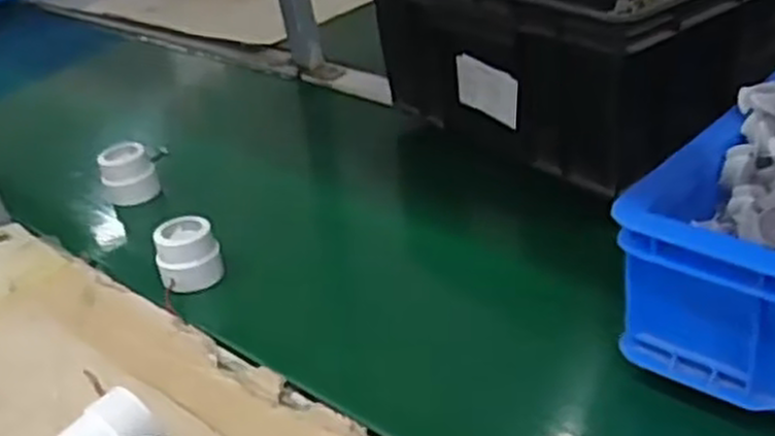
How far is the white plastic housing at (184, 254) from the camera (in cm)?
70.2
